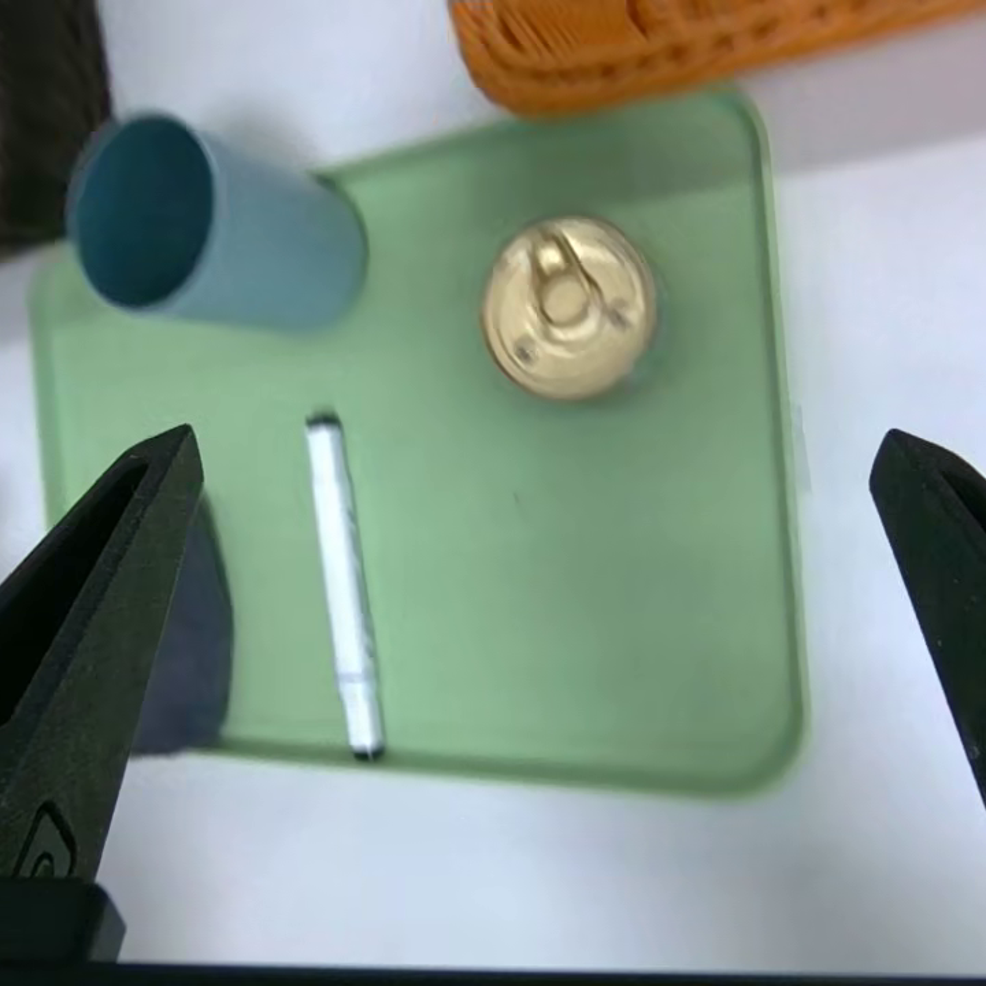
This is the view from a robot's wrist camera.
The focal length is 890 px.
The estimated width of the can is 6.4cm.
The estimated width of the blue-gray cup is 6.2cm.
Measured end to end, the blue-gray cup is approximately 12.1cm.
A string stretched from the green tray at (579, 525) to the can at (567, 317) would measure 8.6cm.
